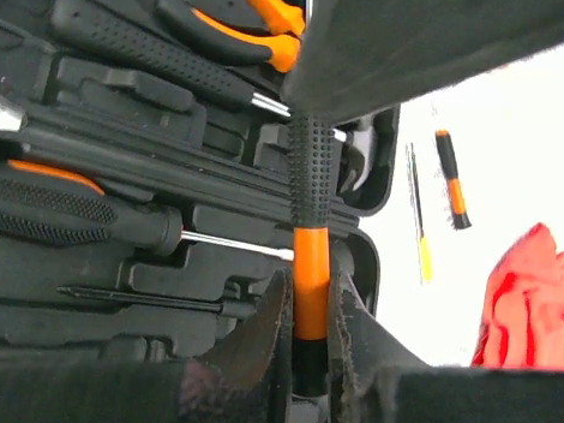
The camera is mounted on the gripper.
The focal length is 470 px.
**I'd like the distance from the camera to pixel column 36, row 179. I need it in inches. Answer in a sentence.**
The estimated depth of pixel column 36, row 179 from the camera is 7.7 inches.

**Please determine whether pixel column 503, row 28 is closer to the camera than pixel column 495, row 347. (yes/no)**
yes

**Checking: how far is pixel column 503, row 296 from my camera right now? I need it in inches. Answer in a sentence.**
Pixel column 503, row 296 is at a depth of 18.2 inches.

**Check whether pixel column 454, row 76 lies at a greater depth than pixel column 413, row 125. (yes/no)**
no

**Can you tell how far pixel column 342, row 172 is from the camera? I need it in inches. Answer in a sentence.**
As far as I can tell, pixel column 342, row 172 is 12.7 inches from the camera.

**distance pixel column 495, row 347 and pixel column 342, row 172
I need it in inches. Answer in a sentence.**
The estimated distance from pixel column 342, row 172 to pixel column 495, row 347 is 10.3 inches.

